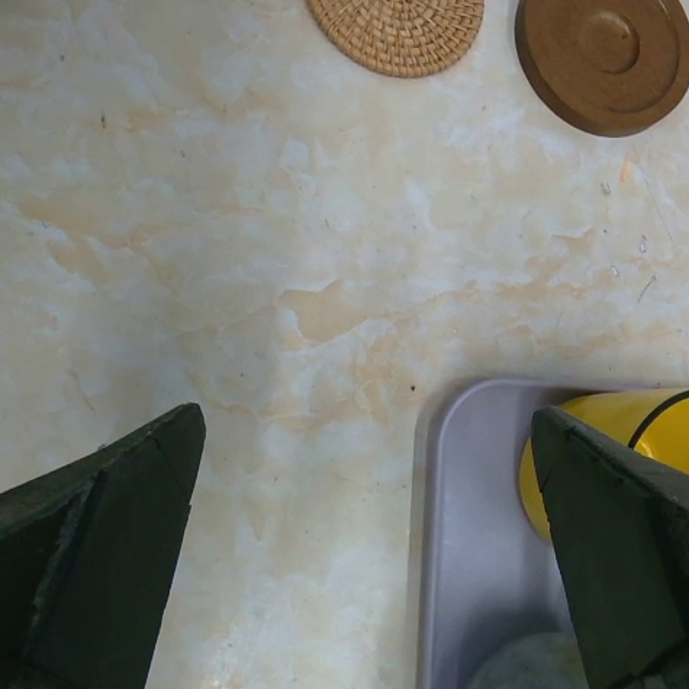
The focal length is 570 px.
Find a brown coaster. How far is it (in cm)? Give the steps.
Pixel: (396, 36)
Endpoints: (329, 38), (475, 38)
Apparent size = 475 - 329 = 146 px
Real size: about 8.0 cm
Depth = focal length * real size / apparent size = 570 * 8.0 / 146 = 31.2 cm
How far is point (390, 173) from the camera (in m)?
0.291
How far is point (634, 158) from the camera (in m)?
0.324
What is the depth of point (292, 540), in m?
0.262
